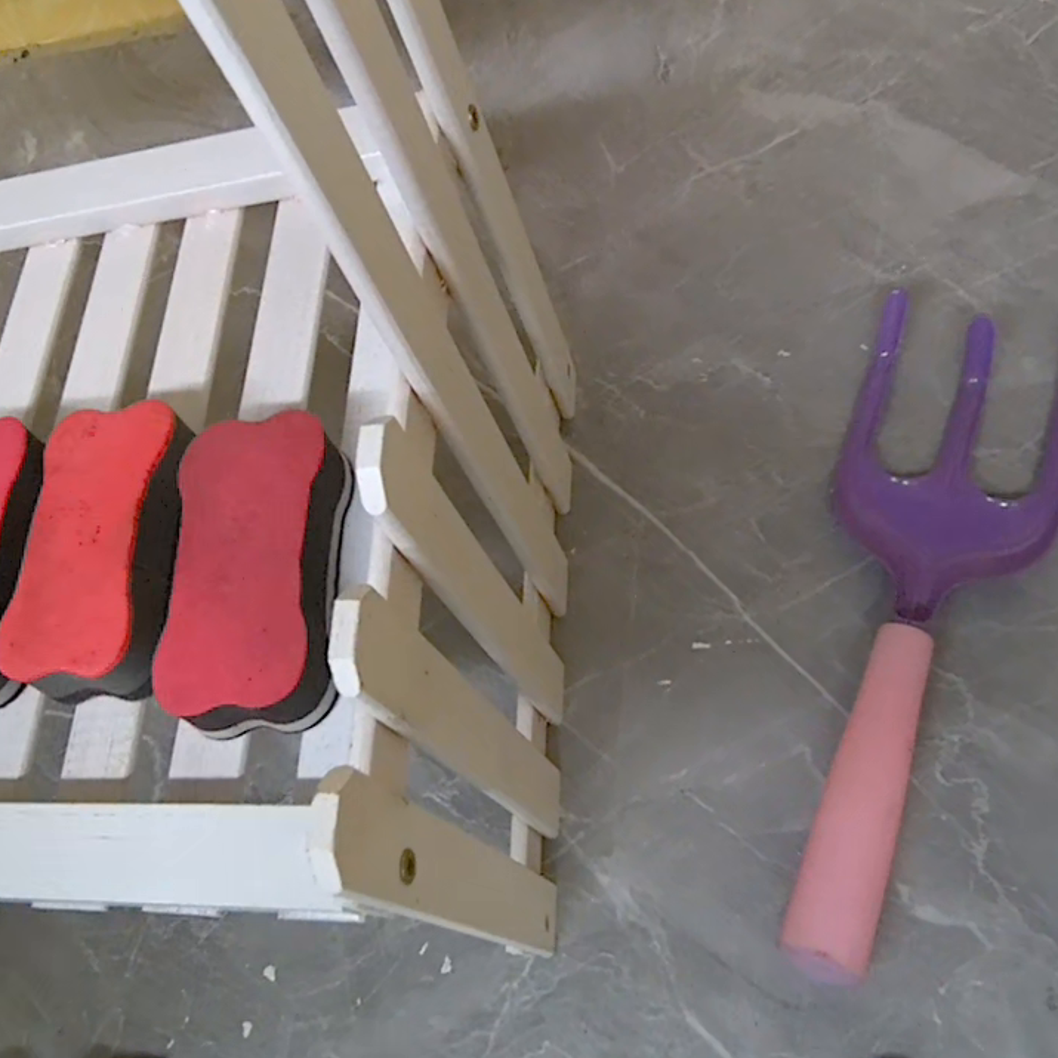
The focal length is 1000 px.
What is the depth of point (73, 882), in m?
0.223
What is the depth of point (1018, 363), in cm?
35.9
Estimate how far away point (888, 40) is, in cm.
43.1
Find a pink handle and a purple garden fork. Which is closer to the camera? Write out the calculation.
Pink handle: pixel (857, 821), depth ~ 29.6 cm
Purple garden fork: pixel (935, 526), depth ~ 33.5 cm
Comparison: 29.6 < 33.5
Answer: pink handle
